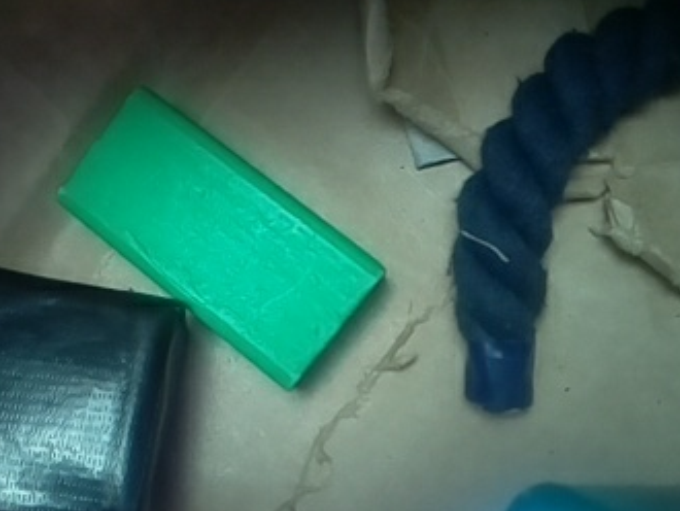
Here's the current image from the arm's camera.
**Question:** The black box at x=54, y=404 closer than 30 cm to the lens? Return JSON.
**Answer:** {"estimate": true}

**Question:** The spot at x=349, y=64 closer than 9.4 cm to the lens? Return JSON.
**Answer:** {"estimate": false}

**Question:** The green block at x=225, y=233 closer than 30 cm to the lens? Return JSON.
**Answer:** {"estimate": true}

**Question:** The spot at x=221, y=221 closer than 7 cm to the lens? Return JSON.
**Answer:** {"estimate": false}

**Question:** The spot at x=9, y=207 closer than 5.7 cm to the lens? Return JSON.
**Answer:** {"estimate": false}

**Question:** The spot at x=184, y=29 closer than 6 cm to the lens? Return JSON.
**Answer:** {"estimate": false}

